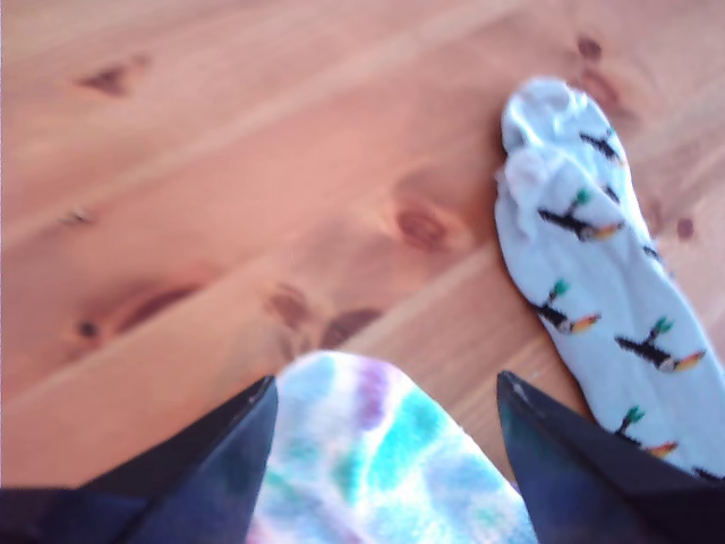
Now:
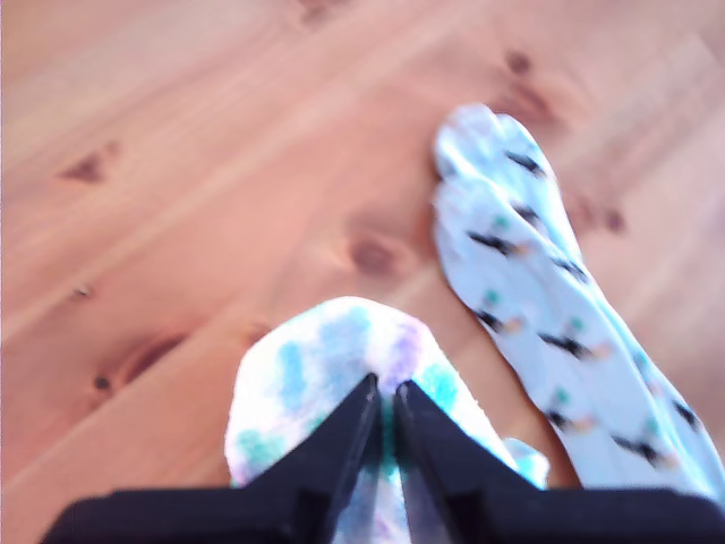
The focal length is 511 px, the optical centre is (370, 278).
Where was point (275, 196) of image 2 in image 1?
[320, 144]
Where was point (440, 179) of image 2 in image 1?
[505, 153]
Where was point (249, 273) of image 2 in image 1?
[282, 226]
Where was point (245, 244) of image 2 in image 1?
[280, 191]
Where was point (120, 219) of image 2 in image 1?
[138, 140]
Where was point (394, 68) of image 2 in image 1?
[462, 31]
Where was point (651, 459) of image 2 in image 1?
out of view
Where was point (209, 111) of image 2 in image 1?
[256, 40]
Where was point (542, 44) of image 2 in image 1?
[615, 35]
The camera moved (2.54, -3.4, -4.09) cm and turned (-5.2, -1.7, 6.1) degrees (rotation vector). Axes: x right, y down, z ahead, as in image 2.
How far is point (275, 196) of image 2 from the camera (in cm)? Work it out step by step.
Match in image 1: (320, 144)
Lens distortion: small
Without the rotation = (320, 144) rotated by (5.2, 1.7, -6.1) degrees = (317, 99)
Disparity in y = 99 - 196 = -97 px
Pixels from centre = 99 - 278 = -179 px
Depth = (focal length * move down - pixels from centre * move ahead) / disparity = (511 * (-3.4) - (-179) * (-4.09)) / (-97) = (-1737.4 - 732.11) / (-97) = -2469.51 / (-97) = 25.5 cm
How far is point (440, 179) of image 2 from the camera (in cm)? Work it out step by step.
Match in image 1: (505, 153)
Lens distortion: small
Without the rotation = (505, 153) rotated by (5.2, 1.7, -6.1) degrees = (508, 86)
Disparity in y = 86 - 179 = -93 px
Pixels from centre = 86 - 278 = -192 px
Depth = (focal length * move down - pixels from centre * move ahead) / disparity = (511 * (-3.4) - (-192) * (-4.09)) / (-93) = (-1737.4 - 785.28) / (-93) = -2522.68 / (-93) = 27.1 cm
